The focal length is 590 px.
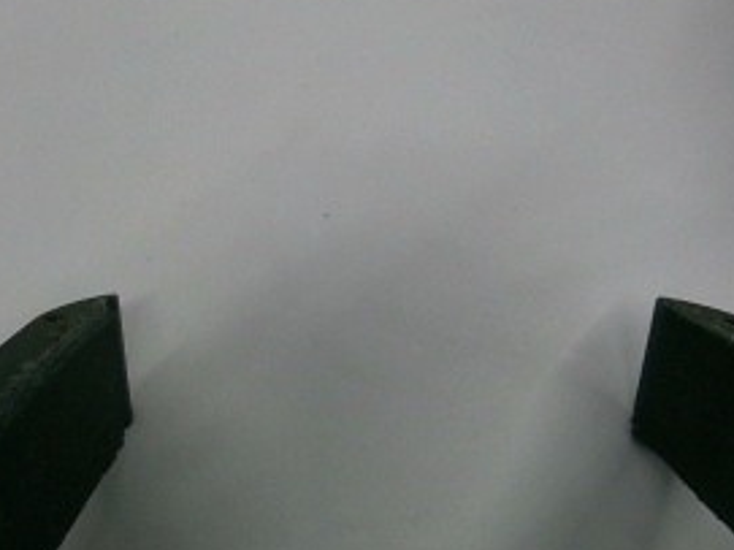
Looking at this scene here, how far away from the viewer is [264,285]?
0.112 metres

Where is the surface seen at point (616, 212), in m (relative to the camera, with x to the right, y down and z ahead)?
(0.051, -0.013, 0.123)

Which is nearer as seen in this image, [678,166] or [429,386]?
[429,386]

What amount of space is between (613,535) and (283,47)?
12.3 centimetres

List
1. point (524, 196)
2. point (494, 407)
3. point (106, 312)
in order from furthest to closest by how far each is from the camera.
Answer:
point (524, 196) → point (494, 407) → point (106, 312)

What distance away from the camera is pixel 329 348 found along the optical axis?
0.106 m

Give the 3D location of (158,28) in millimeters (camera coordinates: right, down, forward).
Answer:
(-52, -62, 145)

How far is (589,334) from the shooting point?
0.361ft

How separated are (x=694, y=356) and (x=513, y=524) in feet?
0.125

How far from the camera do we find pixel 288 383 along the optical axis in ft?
0.338

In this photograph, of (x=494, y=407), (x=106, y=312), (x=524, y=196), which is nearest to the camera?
(x=106, y=312)

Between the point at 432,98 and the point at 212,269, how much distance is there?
6.4cm

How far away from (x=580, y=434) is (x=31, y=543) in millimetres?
83

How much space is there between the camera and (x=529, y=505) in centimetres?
9.5

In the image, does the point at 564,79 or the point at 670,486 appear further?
the point at 564,79

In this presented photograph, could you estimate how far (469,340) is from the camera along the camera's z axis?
109 mm

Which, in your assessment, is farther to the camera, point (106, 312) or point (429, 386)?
point (429, 386)

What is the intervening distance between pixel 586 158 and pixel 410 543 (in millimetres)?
87

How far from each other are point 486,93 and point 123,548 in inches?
4.64

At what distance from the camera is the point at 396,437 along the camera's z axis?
3.92 inches

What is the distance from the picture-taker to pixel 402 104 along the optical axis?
135 mm

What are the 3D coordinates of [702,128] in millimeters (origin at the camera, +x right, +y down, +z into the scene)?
(74, -32, 135)

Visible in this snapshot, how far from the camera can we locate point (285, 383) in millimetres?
103
